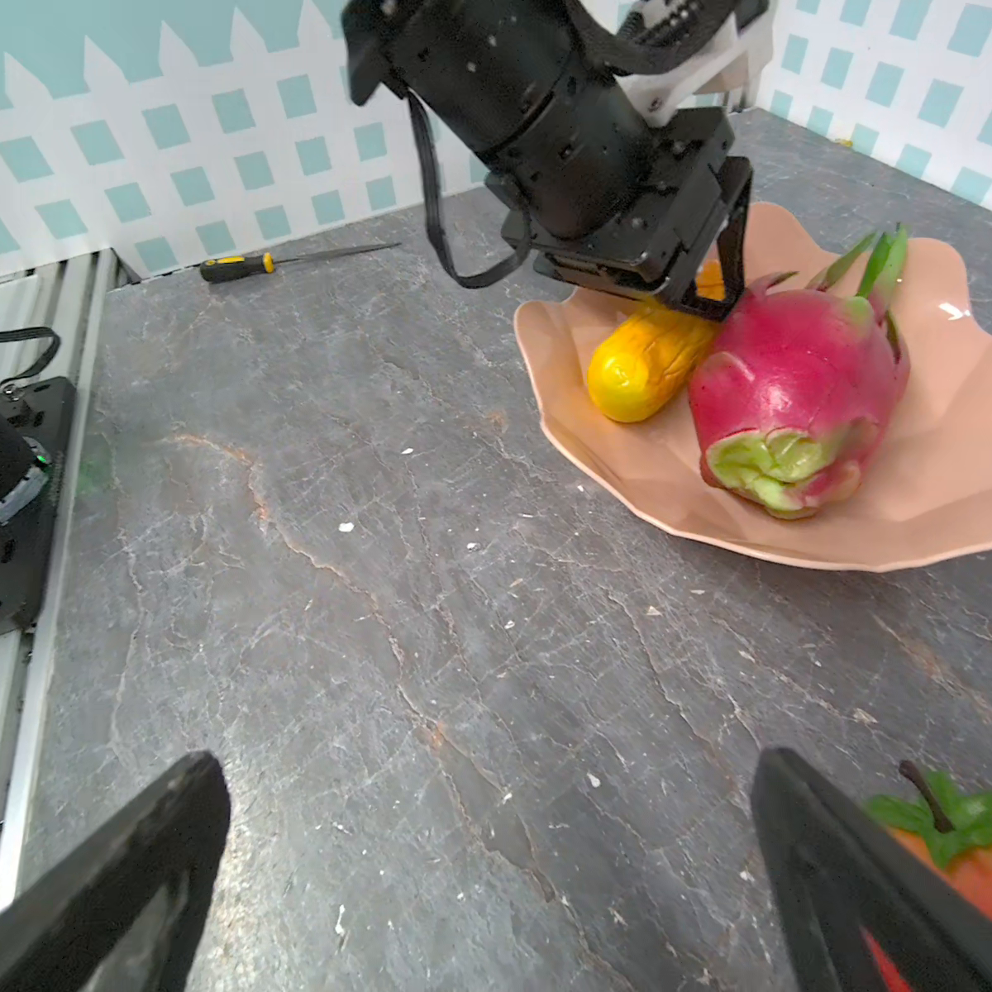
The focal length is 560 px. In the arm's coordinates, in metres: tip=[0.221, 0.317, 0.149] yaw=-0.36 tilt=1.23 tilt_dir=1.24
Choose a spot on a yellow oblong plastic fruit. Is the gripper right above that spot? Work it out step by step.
Yellow oblong plastic fruit: pixel (648, 356)
Spot straight below the gripper: (514, 918)
Gap right in the picture ~ 0.080 m
Gap up in the picture ~ 0.211 m
Picture right, in the arm's axes = (cos(yaw), sin(yaw)) = (cos(-0.36), sin(-0.36)) = (0.936, -0.352)
Picture up, in the arm's axes = (-sin(yaw), cos(yaw)) = (0.352, 0.936)
Move = gap right * picture right + gap up * picture up = 0.080 * (0.936, -0.352) + 0.211 * (0.352, 0.936) = (0.149, 0.169) m
Goal = tip + move = (0.221, 0.317) + (0.149, 0.169) = (0.370, 0.486) m
Length of the move = sqrt(0.149**2 + 0.169**2) = 0.225 m
Lined up (within 0.02 m)? 0.225 >= 0.02, so no
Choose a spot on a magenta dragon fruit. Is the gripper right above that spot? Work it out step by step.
Magenta dragon fruit: pixel (797, 387)
Spot straight below the gripper: (514, 918)
Gap right in the picture ~ 0.127 m
Gap up in the picture ~ 0.156 m
Picture right, in the arm's axes = (cos(yaw), sin(yaw)) = (cos(-0.36), sin(-0.36)) = (0.936, -0.352)
Picture up, in the arm's axes = (-sin(yaw), cos(yaw)) = (0.352, 0.936)
Move = gap right * picture right + gap up * picture up = 0.127 * (0.936, -0.352) + 0.156 * (0.352, 0.936) = (0.174, 0.101) m
Goal = tip + move = (0.221, 0.317) + (0.174, 0.101) = (0.395, 0.418) m
Length of the move = sqrt(0.174**2 + 0.101**2) = 0.201 m
Lined up (within 0.02 m)? 0.201 >= 0.02, so no
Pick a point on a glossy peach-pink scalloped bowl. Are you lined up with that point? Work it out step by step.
Glossy peach-pink scalloped bowl: pixel (957, 493)
Spot straight below the gripper: (514, 918)
Gap right in the picture ~ 0.200 m
Gap up in the picture ~ 0.132 m
Picture right, in the arm's axes = (cos(yaw), sin(yaw)) = (cos(-0.36), sin(-0.36)) = (0.936, -0.352)
Picture up, in the arm's axes = (-sin(yaw), cos(yaw)) = (0.352, 0.936)
Move = gap right * picture right + gap up * picture up = 0.200 * (0.936, -0.352) + 0.132 * (0.352, 0.936) = (0.234, 0.053) m
Goal = tip + move = (0.221, 0.317) + (0.234, 0.053) = (0.455, 0.370) m
Length of the move = sqrt(0.234**2 + 0.053**2) = 0.240 m
Lined up (within 0.02 m)? 0.240 >= 0.02, so no
